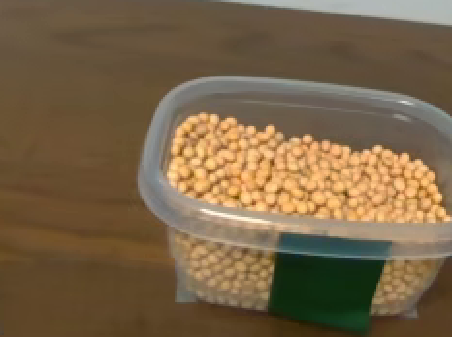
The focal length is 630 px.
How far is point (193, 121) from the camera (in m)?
0.318
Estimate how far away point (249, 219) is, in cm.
24.7
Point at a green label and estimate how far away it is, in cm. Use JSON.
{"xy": [322, 291], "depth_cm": 27.6}
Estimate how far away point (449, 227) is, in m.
0.257
